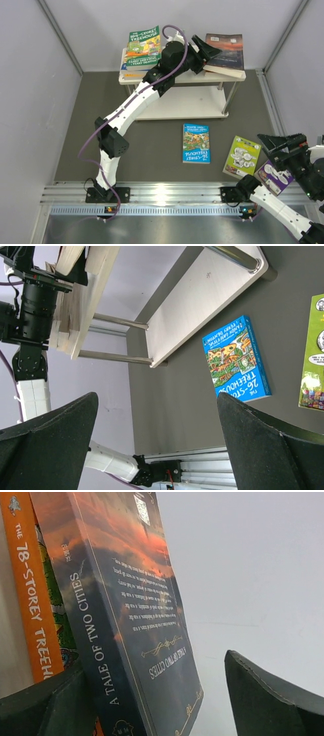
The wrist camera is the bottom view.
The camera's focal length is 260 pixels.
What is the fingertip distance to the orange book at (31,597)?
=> Around 79 mm
